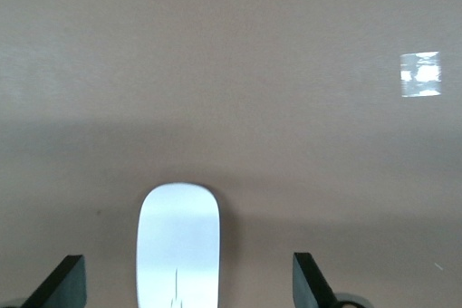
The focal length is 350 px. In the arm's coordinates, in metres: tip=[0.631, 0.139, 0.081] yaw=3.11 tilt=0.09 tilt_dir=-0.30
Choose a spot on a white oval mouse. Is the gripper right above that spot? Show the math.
White oval mouse: pixel (178, 226)
Going straight down, the gripper lands at: (208, 211)
Offset right in the picture ≈ -0.021 m
Offset up in the picture ≈ -0.010 m
Picture right, in the arm's axes = (cos(yaw), sin(yaw)) = (cos(3.11), sin(3.11)) = (-1.000, 0.032)
Picture up, in the arm's axes = (-sin(yaw), cos(yaw)) = (-0.032, -1.000)
Move = offset right × picture right + offset up × picture up = -0.021 × (-1.000, 0.032) + (-0.010) × (-0.032, -1.000) = (0.021, 0.009) m
Goal = tip + move = (0.631, 0.139) + (0.021, 0.009) = (0.652, 0.148) m
Distance to move = √(0.021² + 0.009²) = 0.023 m
Lined up (within 0.02 m)? 0.023 ≥ 0.02, so no
